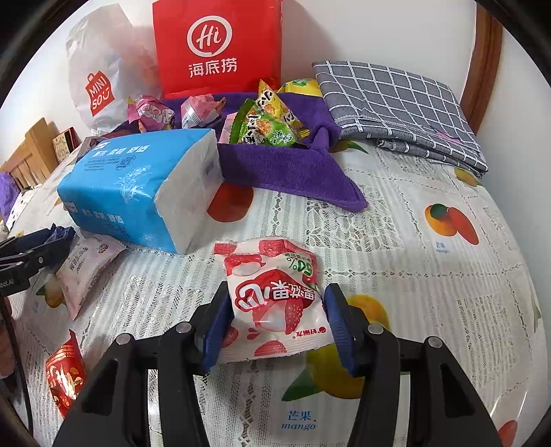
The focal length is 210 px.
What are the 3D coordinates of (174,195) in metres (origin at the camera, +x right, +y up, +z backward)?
(-0.065, 0.023, -0.118)

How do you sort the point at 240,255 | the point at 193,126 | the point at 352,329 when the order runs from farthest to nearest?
the point at 193,126
the point at 240,255
the point at 352,329

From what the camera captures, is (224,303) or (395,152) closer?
(224,303)

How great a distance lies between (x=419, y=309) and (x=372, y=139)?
23.1cm

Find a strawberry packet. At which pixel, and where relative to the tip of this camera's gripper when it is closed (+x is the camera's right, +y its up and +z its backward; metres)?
(276, 299), offset (-0.003, 0.006, 0.033)

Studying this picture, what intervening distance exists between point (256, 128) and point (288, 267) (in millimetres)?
128

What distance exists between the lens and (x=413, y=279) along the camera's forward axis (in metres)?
0.128

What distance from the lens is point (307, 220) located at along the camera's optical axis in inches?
6.34

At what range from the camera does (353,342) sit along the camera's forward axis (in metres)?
0.065

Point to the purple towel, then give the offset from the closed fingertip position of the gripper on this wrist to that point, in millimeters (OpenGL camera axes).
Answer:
[276,172], offset (-4, 87, -43)

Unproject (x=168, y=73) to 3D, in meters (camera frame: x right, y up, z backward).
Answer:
(-0.209, 0.302, -0.274)

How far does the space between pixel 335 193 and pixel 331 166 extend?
0.071ft

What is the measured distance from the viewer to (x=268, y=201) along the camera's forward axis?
0.173 meters

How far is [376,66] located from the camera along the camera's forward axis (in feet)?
0.955

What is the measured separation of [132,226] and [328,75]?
366 millimetres

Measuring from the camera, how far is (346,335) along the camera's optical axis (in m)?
0.071

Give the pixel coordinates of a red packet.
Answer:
(65, 378)

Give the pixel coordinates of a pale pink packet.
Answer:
[83,272]

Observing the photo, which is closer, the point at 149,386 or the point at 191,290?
the point at 149,386

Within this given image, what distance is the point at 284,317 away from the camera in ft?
0.308

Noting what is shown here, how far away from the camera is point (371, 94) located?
280 millimetres
